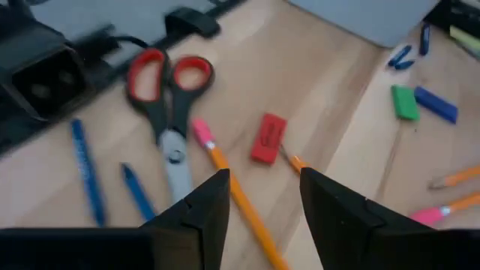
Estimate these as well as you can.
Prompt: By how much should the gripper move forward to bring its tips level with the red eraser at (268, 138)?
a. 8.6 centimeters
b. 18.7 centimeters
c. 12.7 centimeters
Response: a. 8.6 centimeters

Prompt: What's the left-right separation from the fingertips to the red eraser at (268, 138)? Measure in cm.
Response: 1.1 centimeters to the right

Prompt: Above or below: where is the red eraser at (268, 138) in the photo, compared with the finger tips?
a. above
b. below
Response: a. above

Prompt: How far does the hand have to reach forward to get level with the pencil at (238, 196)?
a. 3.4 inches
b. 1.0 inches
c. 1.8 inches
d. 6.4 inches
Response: c. 1.8 inches

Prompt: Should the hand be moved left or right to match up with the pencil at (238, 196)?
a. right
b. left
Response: b. left

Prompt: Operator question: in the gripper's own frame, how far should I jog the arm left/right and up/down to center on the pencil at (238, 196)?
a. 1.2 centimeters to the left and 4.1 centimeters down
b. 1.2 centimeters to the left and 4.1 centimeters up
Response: a. 1.2 centimeters to the left and 4.1 centimeters down

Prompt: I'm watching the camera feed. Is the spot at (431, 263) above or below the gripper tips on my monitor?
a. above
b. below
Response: b. below

